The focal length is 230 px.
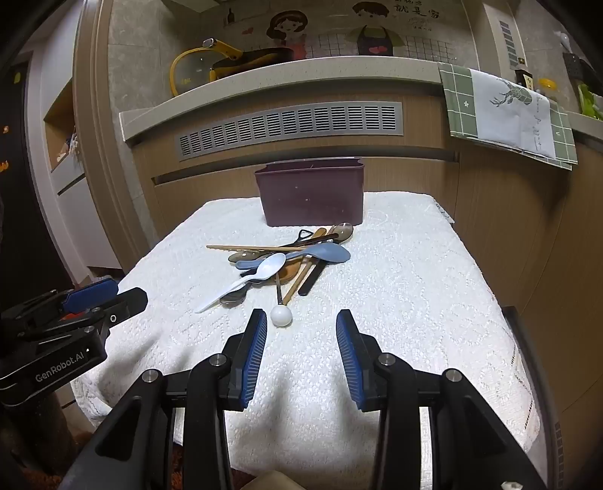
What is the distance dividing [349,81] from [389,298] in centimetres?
45.3

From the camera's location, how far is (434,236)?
0.33 meters

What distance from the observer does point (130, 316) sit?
12.8 centimetres

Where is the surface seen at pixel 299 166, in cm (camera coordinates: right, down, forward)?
(-0.2, -17.0, 42.0)

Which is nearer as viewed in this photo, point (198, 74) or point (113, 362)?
point (113, 362)

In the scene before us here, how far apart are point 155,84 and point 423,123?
91.0 cm

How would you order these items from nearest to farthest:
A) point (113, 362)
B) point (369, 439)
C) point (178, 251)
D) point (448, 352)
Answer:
point (369, 439) < point (448, 352) < point (113, 362) < point (178, 251)

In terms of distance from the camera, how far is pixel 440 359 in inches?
6.51

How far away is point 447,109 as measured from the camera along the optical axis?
0.34 metres

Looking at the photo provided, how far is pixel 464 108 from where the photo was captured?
12.93 inches

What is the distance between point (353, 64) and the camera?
13.74 inches

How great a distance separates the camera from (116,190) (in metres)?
0.52

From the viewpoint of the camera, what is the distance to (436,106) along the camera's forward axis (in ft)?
1.23

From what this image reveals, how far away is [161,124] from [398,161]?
0.66m

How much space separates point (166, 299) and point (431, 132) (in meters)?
0.61

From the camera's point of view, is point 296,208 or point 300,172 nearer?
point 300,172

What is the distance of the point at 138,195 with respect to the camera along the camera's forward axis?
0.62 meters

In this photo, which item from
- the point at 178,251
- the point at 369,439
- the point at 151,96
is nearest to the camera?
the point at 369,439

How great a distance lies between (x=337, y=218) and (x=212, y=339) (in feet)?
0.91

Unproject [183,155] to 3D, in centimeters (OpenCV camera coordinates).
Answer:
(-32.9, -28.3, 55.0)

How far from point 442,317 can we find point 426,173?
40.0cm

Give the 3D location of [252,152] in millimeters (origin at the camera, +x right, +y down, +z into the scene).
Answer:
(-117, -255, 522)

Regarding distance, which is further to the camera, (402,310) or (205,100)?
(205,100)
